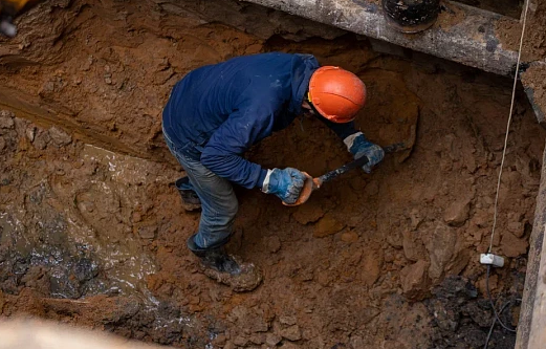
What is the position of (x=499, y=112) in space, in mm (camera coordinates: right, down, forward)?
(1564, -427, 5418)

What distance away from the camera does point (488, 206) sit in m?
5.42

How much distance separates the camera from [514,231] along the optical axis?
5252 millimetres

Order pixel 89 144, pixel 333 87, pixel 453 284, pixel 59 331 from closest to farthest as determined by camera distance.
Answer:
pixel 59 331, pixel 333 87, pixel 453 284, pixel 89 144

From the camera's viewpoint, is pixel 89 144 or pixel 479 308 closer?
pixel 479 308

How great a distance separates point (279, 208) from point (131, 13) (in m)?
1.86

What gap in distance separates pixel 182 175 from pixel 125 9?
1342mm

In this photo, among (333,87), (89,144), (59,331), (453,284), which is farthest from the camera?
(89,144)

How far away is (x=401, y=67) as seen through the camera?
564cm

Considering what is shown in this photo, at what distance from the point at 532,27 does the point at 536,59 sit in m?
0.18

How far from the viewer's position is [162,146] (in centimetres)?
623

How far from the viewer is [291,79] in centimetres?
467

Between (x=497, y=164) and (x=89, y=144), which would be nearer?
(x=497, y=164)

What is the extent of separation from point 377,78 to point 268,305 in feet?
6.02

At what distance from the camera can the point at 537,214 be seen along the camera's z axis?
4190 mm

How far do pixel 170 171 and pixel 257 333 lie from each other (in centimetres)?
151

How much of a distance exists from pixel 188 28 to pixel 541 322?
4.14 metres

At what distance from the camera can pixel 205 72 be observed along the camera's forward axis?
16.7 ft

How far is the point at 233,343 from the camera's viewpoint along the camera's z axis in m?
5.59

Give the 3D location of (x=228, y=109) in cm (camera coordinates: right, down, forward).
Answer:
(-27, -40, 482)

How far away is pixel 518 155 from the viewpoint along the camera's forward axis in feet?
17.6

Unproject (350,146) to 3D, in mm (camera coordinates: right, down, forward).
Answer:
(522, -190, 5305)

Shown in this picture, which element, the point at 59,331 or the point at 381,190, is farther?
the point at 381,190
